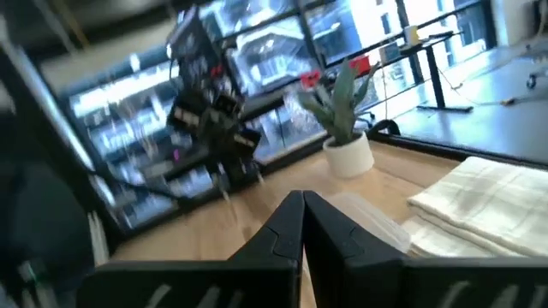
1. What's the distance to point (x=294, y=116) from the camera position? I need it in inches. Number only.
131.7
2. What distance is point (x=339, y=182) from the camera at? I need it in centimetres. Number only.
60.9
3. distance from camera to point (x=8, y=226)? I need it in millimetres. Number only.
723
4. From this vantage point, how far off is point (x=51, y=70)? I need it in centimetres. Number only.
293.1
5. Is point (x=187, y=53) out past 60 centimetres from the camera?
yes
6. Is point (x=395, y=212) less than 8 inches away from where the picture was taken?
no
